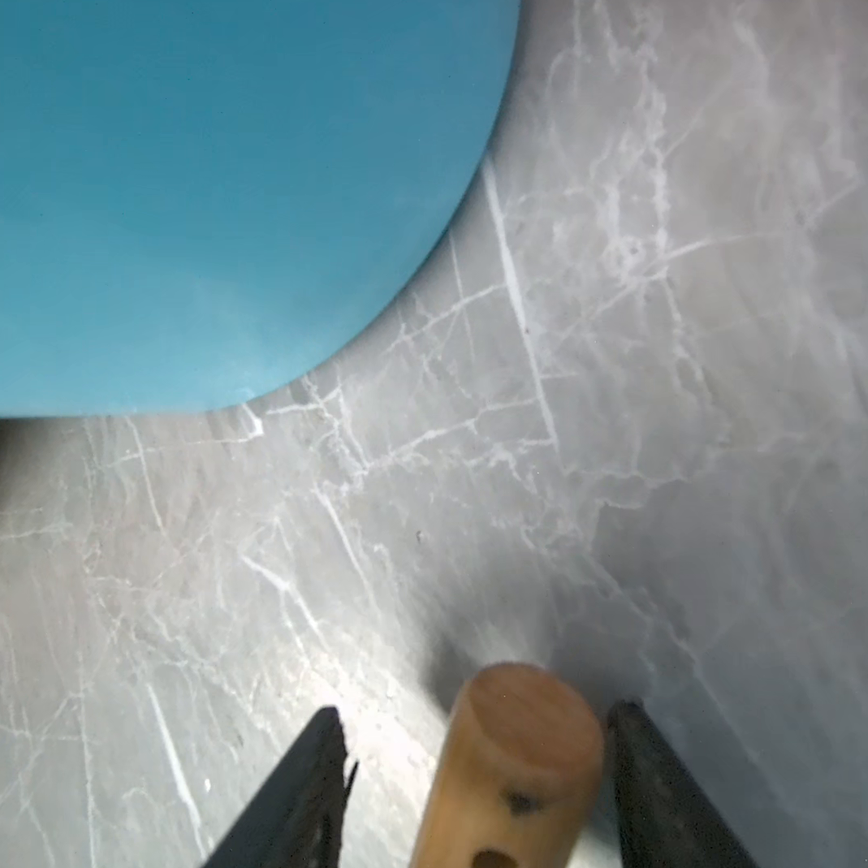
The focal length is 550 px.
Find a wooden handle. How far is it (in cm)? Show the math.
Location: (511, 801)
Edges: (432, 785), (582, 828)
Size in pixels = sqrt((582 - 432)**2 + (828 - 785)**2) = 156 px
Actual size ~ 2.2 cm
Depth = focal length * actual size / size in pixels = 550 * 2.2 / 156 = 7.8 cm
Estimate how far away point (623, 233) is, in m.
0.105
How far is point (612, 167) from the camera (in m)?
0.106
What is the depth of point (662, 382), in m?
0.101
